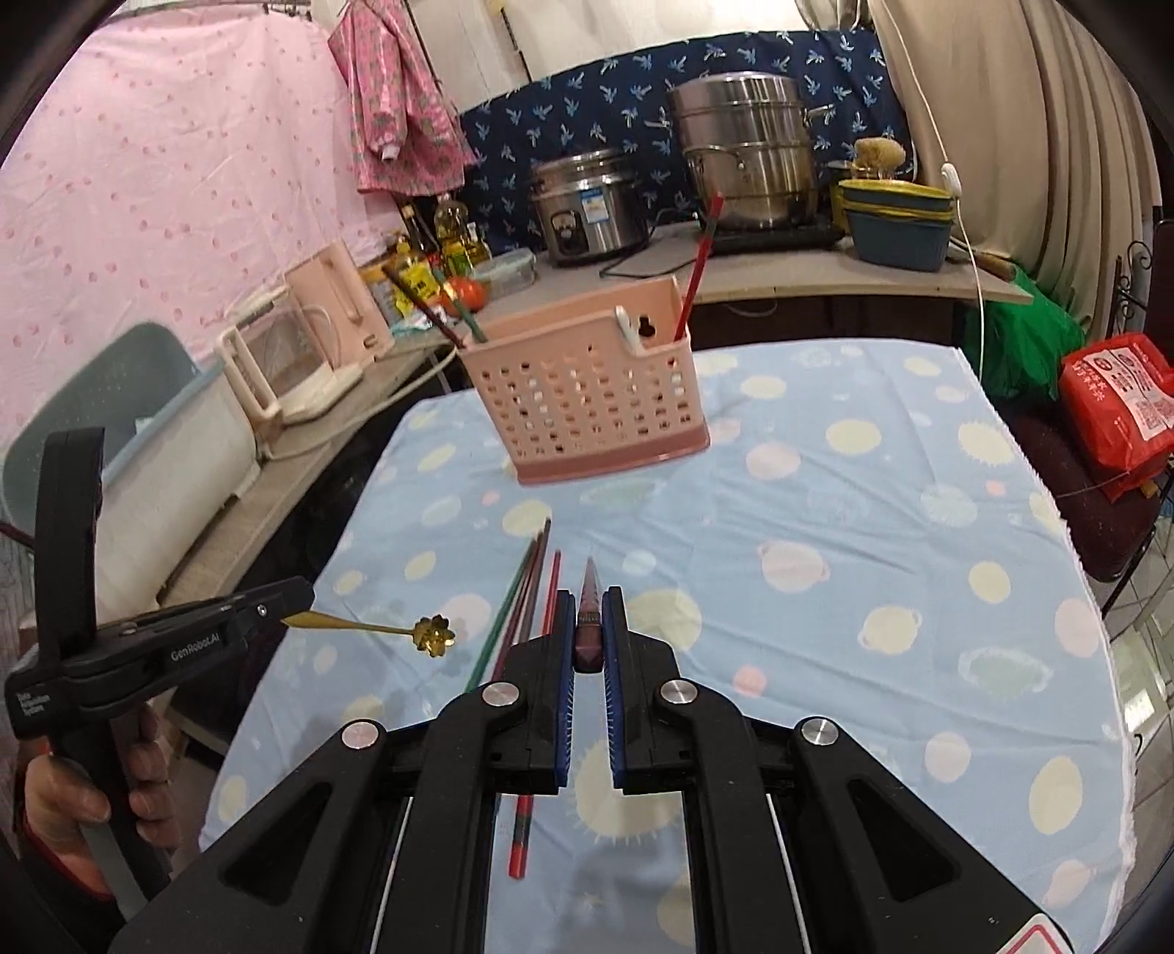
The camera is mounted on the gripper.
Q: To get to the pink basket at pixel (577,405), must the light blue sun-print cloth at pixel (866,558) move right or left in the picture?
A: left
Q: With the gripper camera view in mind, would the pink basket at pixel (577,405) be wider than 20 in? True or false?
A: false
Q: Ignoring horizontal offset, is the light blue sun-print cloth at pixel (866,558) down or up from the pink basket at pixel (577,405) in the frame?
A: down
Q: in the photo, does the light blue sun-print cloth at pixel (866,558) have to go down or up to get to the red chopstick at pixel (719,200)?
A: up
